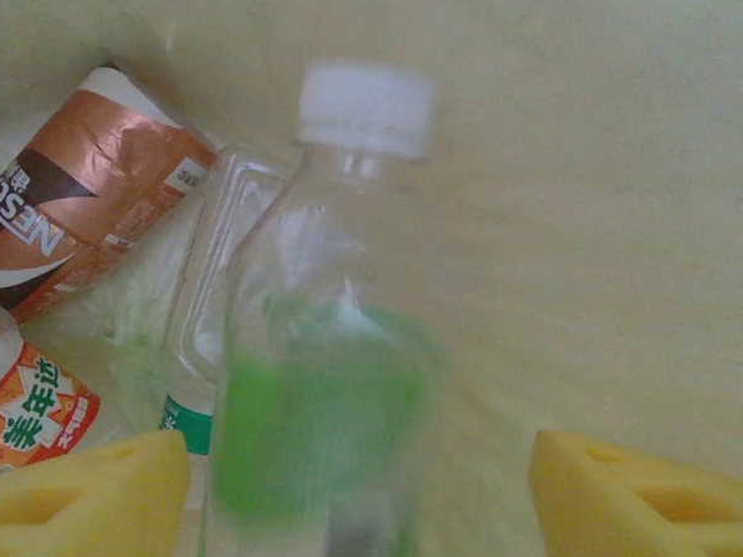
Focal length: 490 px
1. What's the sideways correction so the jaws line up with the orange-label bottle at pixel (10, 423)?
left: 4.9 inches
2. Determine if the end effector, advanced 6 inches along its pointing direction, would still be short of the brown-label bottle at pixel (66, 213). Answer yes or no.
no
3. Should the jaws be shifted right to match up with the brown-label bottle at pixel (66, 213)? Answer yes or no.
no
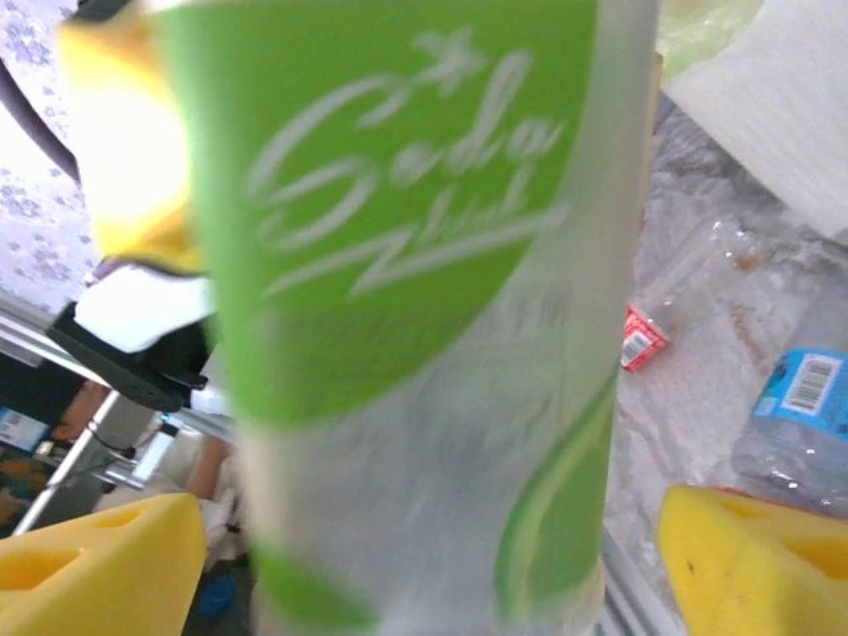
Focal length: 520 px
4. What's the sideways correction so the jaws line up with the red label at pixel (656, 325)?
right: 8.5 inches
5. Determine if the end effector, advanced 6 inches along its pointing direction, would still be short of the red label at pixel (656, 325). Answer yes or no.
yes
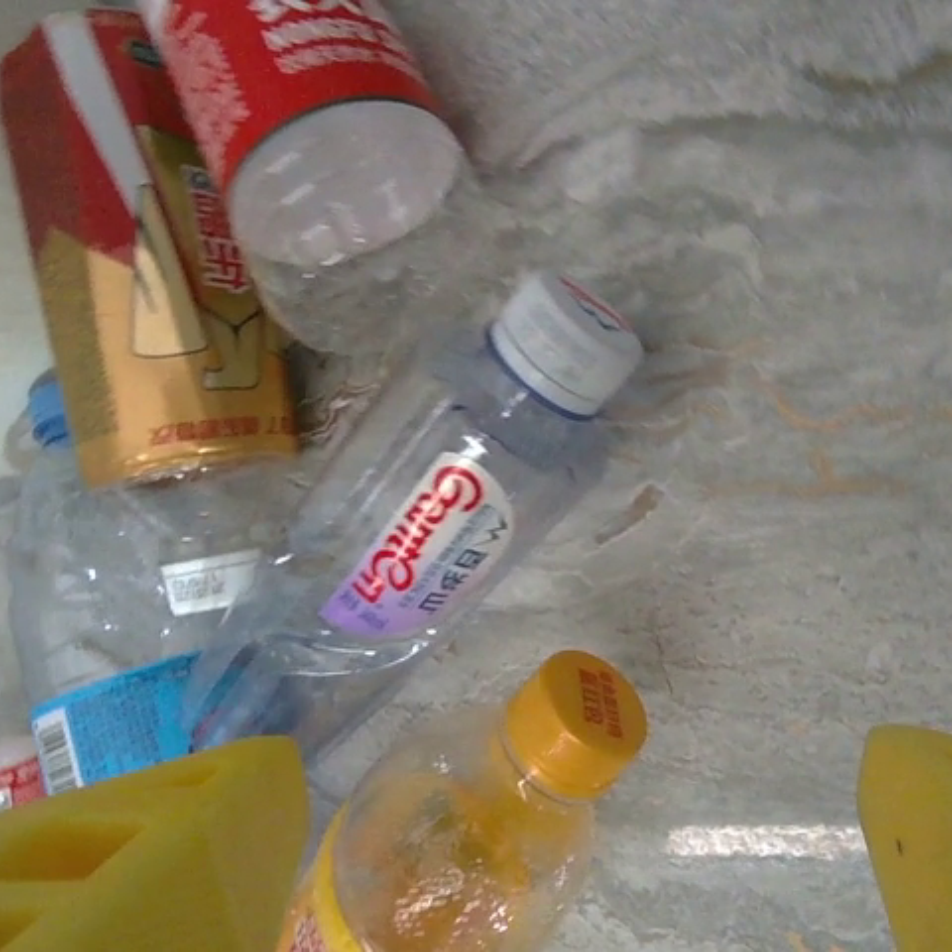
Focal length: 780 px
6. What's the sideways correction so the jaws line up with the orange bottle at pixel (433, 873)?
left: 1.4 inches
7. Determine if the end effector, advanced 1 inch along its pointing direction, would still be short of the orange bottle at pixel (433, 873). Answer yes or no.
yes
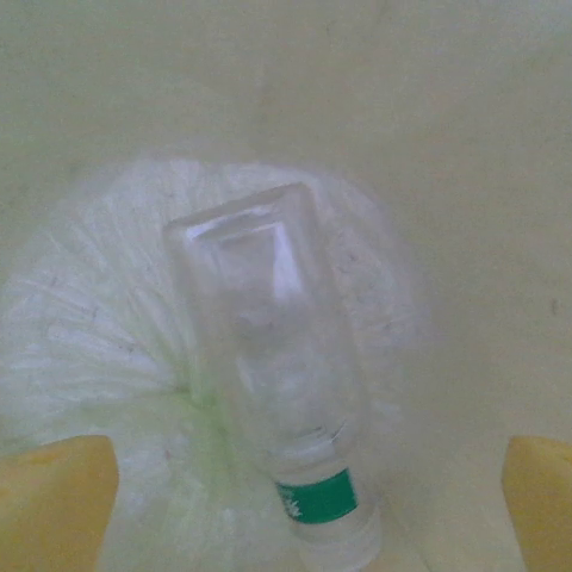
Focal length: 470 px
8. What's the sideways correction so the jaws line up with the green label at pixel (321, 498)?
right: 0.2 inches
9. Determine if the end effector, advanced 6 inches along its pointing direction, would still be short of the green label at pixel (321, 498). Answer yes or no.
no
